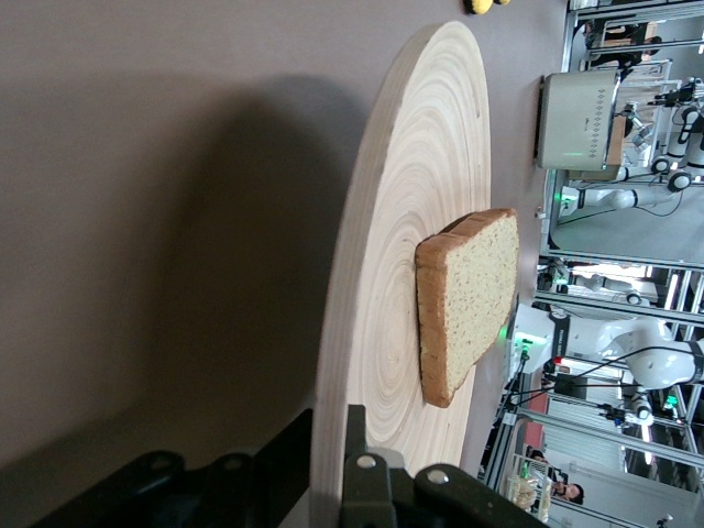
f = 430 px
Estimate the true distance between the spot at [39, 127] and the spot at [14, 295]. Measure in m.
About 0.048 metres, straight-line.
How distant is the spot at [250, 69] from the spot at [268, 182] in m?
Best guess: 0.050 metres.
So how far away from us is the spot at [105, 149] in this picture in m?
Roughly 0.135 metres.
What's the range from the camera to the spot at [118, 336] in m?
Maybe 0.147 metres.
